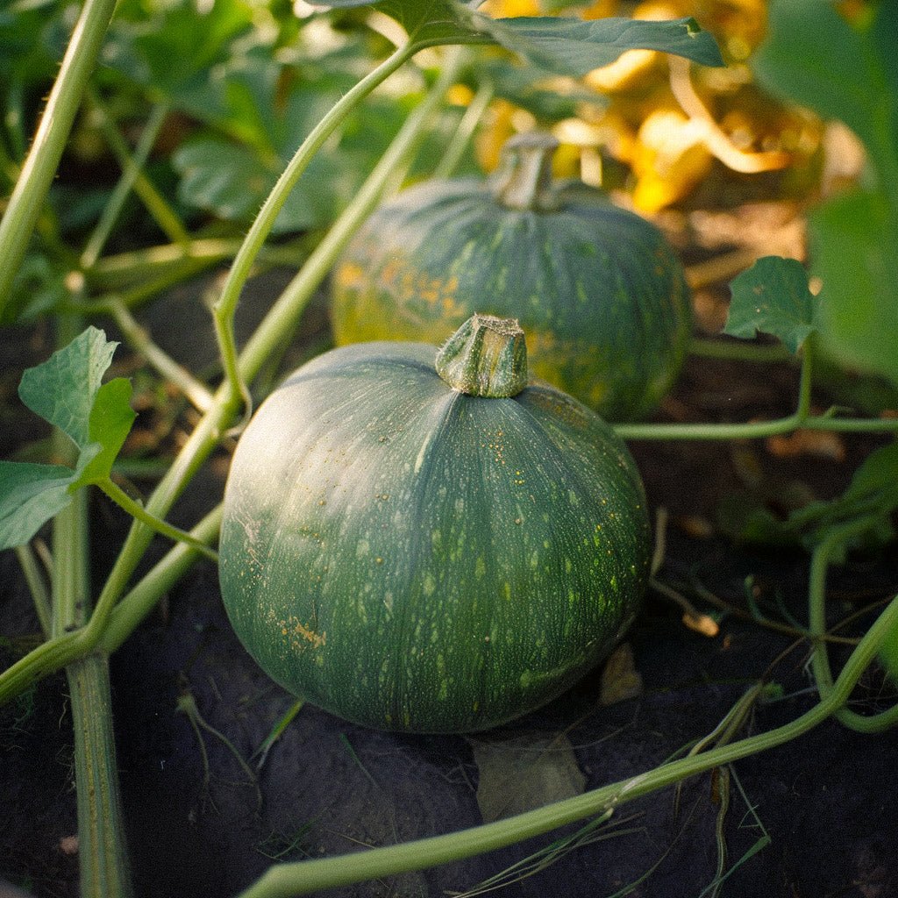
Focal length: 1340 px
Question: What depth would a depth sensor at the camera report for the green leaf seen at <598, 41>? Use centimeters. Answer in JSON.
Answer: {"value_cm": 63.2}

Question: How far away from the viewer does the thick green stem seen at <86, 701> sit? Use centimeters. Answer in JSON.
Answer: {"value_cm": 65.4}

Question: I want to know how far pixel <438, 607> is from the camera. Use centimeters. Answer in JSON.
Answer: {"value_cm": 61.5}

Question: More than 100 cm between the camera and the pumpkin stem seen at <485, 358>? Answer in JSON.
Answer: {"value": false}

